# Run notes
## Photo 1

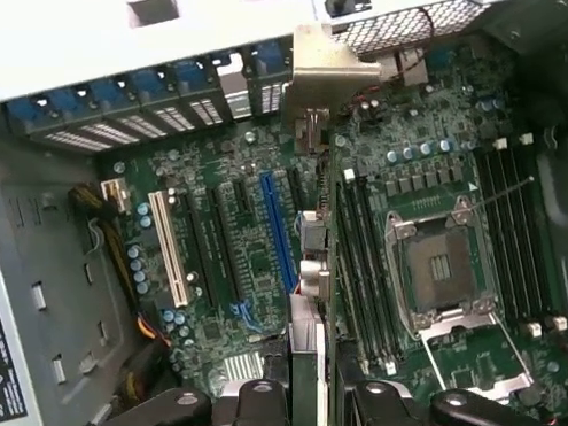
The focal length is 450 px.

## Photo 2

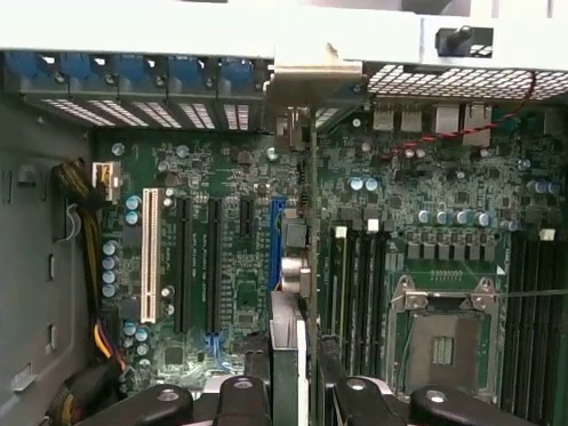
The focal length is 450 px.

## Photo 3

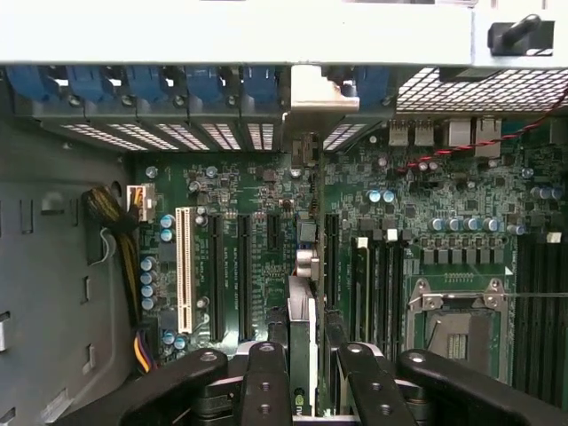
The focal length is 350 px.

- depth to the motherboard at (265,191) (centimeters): 24.7
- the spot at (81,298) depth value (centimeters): 18.4
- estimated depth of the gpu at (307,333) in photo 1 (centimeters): 14.3
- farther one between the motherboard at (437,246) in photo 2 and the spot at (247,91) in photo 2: motherboard at (437,246) in photo 2
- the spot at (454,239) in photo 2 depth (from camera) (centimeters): 30.7
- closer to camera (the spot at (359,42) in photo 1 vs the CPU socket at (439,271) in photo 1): spot at (359,42) in photo 1
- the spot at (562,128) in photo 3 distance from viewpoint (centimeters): 22.7
